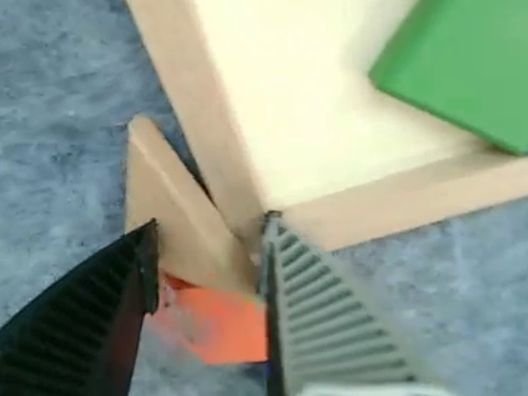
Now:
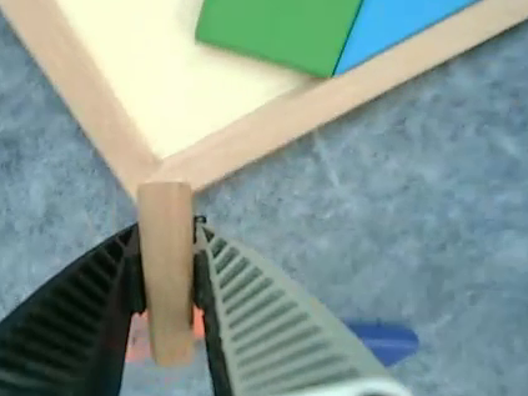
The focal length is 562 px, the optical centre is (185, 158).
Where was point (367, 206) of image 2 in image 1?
[479, 289]
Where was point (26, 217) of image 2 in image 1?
[71, 225]
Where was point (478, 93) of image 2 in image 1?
out of view
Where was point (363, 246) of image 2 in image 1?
[453, 328]
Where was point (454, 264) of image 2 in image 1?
out of view
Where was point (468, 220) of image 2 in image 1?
out of view
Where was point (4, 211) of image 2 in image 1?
[42, 212]
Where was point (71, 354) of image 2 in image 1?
on the gripper
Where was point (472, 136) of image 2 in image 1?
out of view
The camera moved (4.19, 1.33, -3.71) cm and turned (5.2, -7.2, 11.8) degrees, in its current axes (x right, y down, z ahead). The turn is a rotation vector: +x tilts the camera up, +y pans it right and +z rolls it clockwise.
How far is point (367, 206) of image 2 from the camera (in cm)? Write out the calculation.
In image 1: (479, 289)
Lens distortion: small
With the camera's turn undone = (479, 289) rotated by (-5.2, 7.2, -11.8) degrees = (613, 279)
Parallax in x = 613 - 367 = 246 px
Pixels from centre = 613 - 185 = 428 px
Depth = (focal length × move right - pixels from centre × move ahead) / parallax = (562 × 4.19 - 428 × (-3.71)) / 246 = (2354.78 - (-1587.88)) / 246 = 3942.66 / 246 = 16.0 cm
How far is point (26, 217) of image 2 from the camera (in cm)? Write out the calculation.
In image 1: (71, 225)
Lens distortion: small
With the camera's turn undone = (71, 225) rotated by (-5.2, 7.2, -11.8) degrees = (163, 291)
Parallax in x = 163 - 26 = 137 px
Pixels from centre = 163 - 185 = -22 px
Depth = (focal length × move right - pixels from centre × move ahead) / parallax = (562 × 4.19 - (-22) × (-3.71)) / 137 = (2354.78 - 81.62) / 137 = 2273.16 / 137 = 16.6 cm
